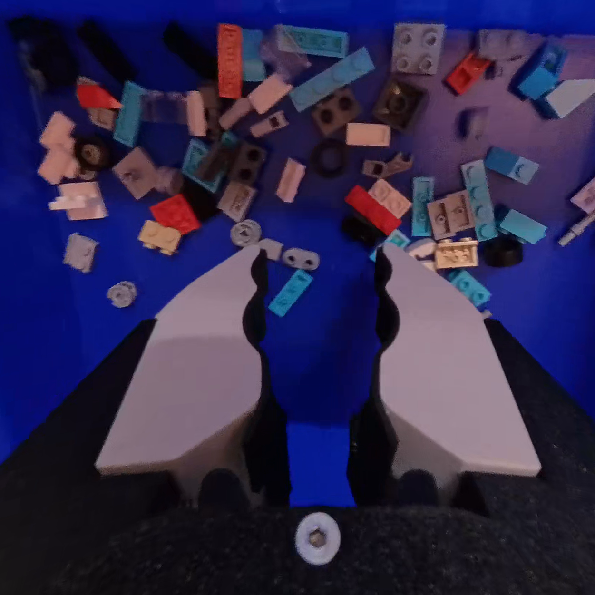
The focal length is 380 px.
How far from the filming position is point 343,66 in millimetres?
132

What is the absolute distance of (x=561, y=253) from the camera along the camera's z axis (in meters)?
0.149

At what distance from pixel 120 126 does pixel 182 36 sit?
0.142 ft

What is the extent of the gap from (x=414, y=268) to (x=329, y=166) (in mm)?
64

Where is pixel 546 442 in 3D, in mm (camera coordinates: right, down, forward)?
(44, 25, 65)

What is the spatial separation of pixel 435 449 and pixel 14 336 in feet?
0.585

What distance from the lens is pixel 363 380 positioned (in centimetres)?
19.0

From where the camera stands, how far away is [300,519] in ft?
0.178

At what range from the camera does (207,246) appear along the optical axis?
0.576 feet

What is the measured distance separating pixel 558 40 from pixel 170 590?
0.175 metres

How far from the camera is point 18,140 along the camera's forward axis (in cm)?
16.0

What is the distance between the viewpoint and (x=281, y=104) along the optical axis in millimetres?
145

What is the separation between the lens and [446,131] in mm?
138

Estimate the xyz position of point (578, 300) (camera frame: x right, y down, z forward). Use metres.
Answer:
(0.121, 0.001, 0.155)

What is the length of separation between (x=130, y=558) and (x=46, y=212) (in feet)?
0.560

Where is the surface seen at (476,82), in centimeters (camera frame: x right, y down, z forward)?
(6.6, -7.8, 12.9)

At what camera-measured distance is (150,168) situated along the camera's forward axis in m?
0.163
